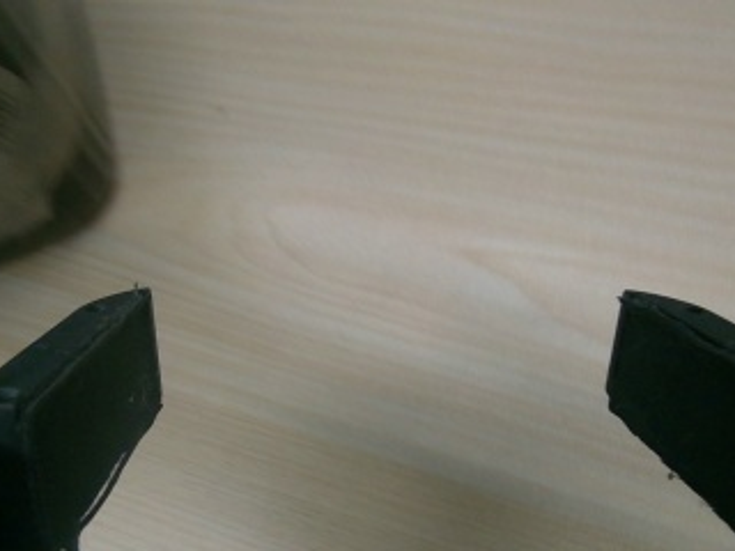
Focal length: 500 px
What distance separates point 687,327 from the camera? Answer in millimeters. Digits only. 76
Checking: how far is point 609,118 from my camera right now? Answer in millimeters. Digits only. 188
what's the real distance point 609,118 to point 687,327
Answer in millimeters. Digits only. 136
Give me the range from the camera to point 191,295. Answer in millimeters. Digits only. 166
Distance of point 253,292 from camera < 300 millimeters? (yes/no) yes
